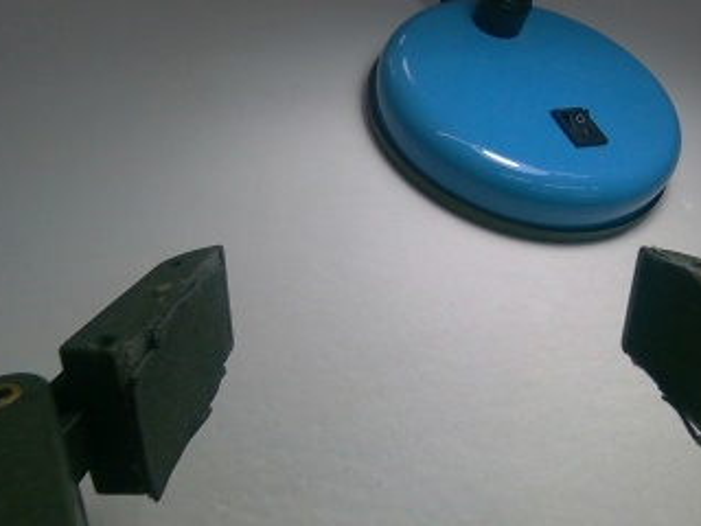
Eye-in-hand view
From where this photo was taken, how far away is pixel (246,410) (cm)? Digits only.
13.4
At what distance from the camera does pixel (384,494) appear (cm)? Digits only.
12.5
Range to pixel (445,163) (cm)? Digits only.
17.7
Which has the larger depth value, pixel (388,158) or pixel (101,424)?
pixel (388,158)
